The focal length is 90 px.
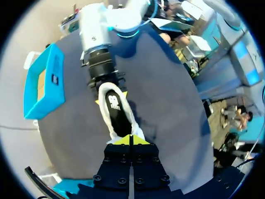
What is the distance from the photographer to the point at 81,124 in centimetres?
32.5

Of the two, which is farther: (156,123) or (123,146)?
(156,123)

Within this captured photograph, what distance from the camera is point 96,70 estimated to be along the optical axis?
0.700 ft

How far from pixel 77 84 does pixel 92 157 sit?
0.343 meters

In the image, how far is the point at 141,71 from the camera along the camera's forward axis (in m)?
0.377

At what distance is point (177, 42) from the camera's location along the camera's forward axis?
899 millimetres

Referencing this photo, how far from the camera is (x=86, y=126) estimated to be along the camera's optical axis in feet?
1.064

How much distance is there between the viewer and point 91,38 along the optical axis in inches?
7.34

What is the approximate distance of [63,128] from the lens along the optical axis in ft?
1.039

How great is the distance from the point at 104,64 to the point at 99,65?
0.013 metres

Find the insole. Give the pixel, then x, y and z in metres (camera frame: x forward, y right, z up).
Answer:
(116, 108), at (0.304, -0.055, -0.025)

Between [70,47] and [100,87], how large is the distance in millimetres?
503

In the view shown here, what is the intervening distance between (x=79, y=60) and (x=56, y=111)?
30.3cm

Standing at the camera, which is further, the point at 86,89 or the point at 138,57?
the point at 138,57

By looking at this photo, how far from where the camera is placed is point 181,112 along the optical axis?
34.4 centimetres

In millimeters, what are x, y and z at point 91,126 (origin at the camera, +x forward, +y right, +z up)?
(325, -166, -106)

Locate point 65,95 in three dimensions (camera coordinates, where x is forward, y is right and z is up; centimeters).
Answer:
(34.8, -33.2, 2.9)
